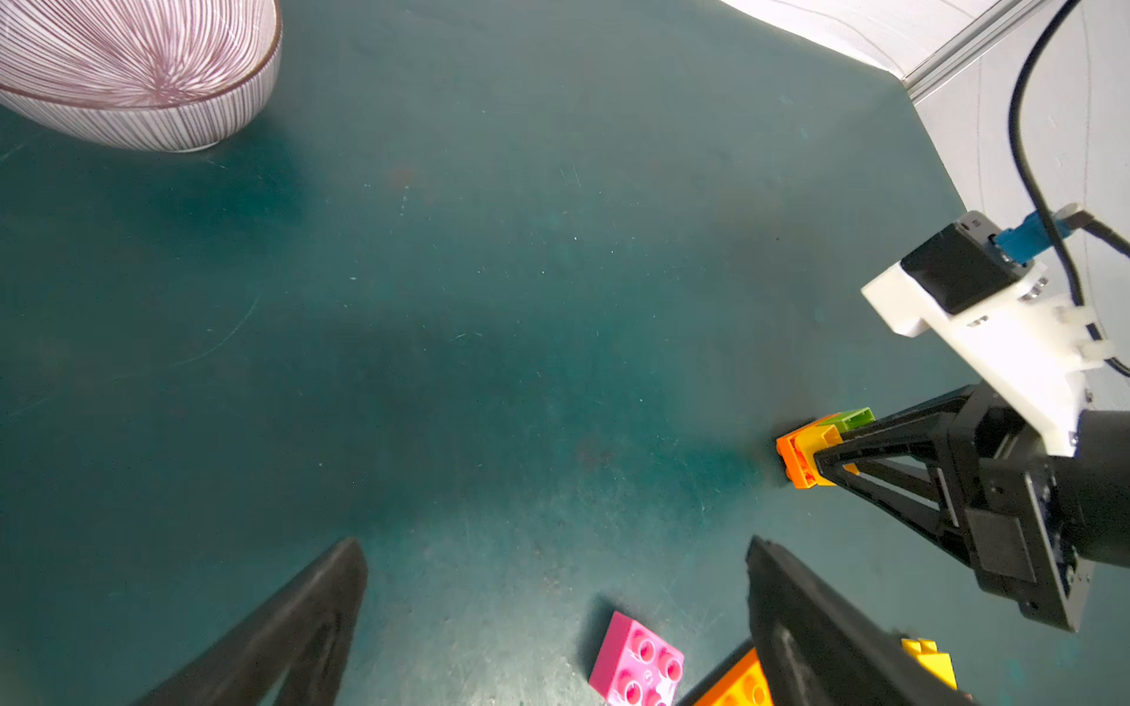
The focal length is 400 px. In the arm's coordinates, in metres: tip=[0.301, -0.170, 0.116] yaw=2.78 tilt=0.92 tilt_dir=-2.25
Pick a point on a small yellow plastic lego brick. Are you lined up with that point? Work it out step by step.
Small yellow plastic lego brick: pixel (743, 678)
Spot straight below the gripper: (475, 541)
Gap right in the picture ≈ 0.141 m
Gap up in the picture ≈ -0.063 m
Picture right, in the arm's axes = (cos(yaw), sin(yaw)) = (cos(2.78), sin(2.78)) = (-0.935, 0.354)
Picture up, in the arm's axes = (-sin(yaw), cos(yaw)) = (-0.354, -0.935)
Move = gap right × picture right + gap up × picture up = 0.141 × (-0.935, 0.354) + (-0.063) × (-0.354, -0.935) = (-0.110, 0.109) m
New position = tip + move = (0.301, -0.170) + (-0.110, 0.109) = (0.191, -0.061) m
Length of the move = √((-0.110)² + 0.109²) = 0.155 m
Lined up (within 0.02 m)? 0.155 ≥ 0.02, so no
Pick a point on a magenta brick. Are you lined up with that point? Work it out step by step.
Magenta brick: pixel (637, 672)
Spot straight below the gripper: (475, 541)
Gap right in the picture ≈ 0.073 m
Gap up in the picture ≈ -0.051 m
Picture right, in the arm's axes = (cos(yaw), sin(yaw)) = (cos(2.78), sin(2.78)) = (-0.935, 0.354)
Picture up, in the arm's axes = (-sin(yaw), cos(yaw)) = (-0.354, -0.935)
Move = gap right × picture right + gap up × picture up = 0.073 × (-0.935, 0.354) + (-0.051) × (-0.354, -0.935) = (-0.050, 0.074) m
New position = tip + move = (0.301, -0.170) + (-0.050, 0.074) = (0.251, -0.096) m
Length of the move = √((-0.050)² + 0.074²) = 0.089 m
Lined up (within 0.02 m)? 0.089 ≥ 0.02, so no
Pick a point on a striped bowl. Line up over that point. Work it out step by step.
Striped bowl: pixel (135, 75)
Spot straight below the gripper: (475, 541)
Gap right in the picture ≈ -0.179 m
Gap up in the picture ≈ 0.193 m
Picture right, in the arm's axes = (cos(yaw), sin(yaw)) = (cos(2.78), sin(2.78)) = (-0.935, 0.354)
Picture up, in the arm's axes = (-sin(yaw), cos(yaw)) = (-0.354, -0.935)
Move = gap right × picture right + gap up × picture up = -0.179 × (-0.935, 0.354) + 0.193 × (-0.354, -0.935) = (0.099, -0.244) m
New position = tip + move = (0.301, -0.170) + (0.099, -0.244) = (0.400, -0.414) m
Length of the move = √(0.099² + (-0.244)²) = 0.263 m
Lined up to begin with (within 0.02 m)? 0.263 ≥ 0.02, so no
